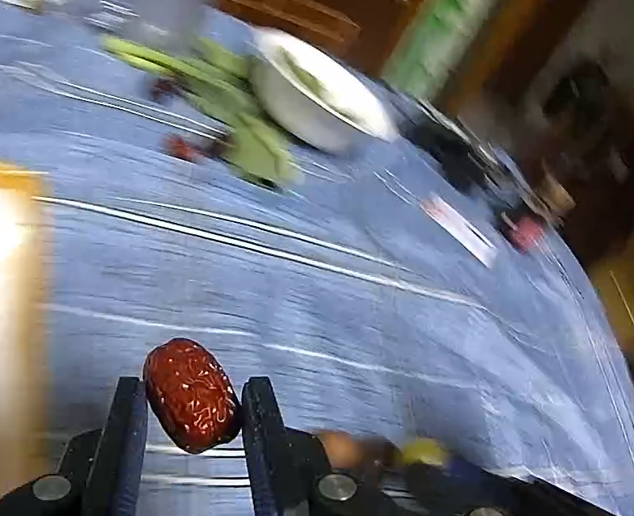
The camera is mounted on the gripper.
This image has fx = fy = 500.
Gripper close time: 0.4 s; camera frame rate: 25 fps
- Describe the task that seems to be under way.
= The gripper seems to be picking up or moving a wrinkled, dark red date.
- Distance of the gold-rimmed box at 35,235 relative to the point at 192,396 (centimetres)? A rough figure will do. Digits only.
= 14
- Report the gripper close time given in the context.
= 0.4 s
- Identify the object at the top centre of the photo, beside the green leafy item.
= It is a white bowl.
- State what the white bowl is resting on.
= A blue cloth-covered table
- Which of the two, the gold-rimmed box at 35,235 or the point at 192,396, is further from the camera?
= gold-rimmed box
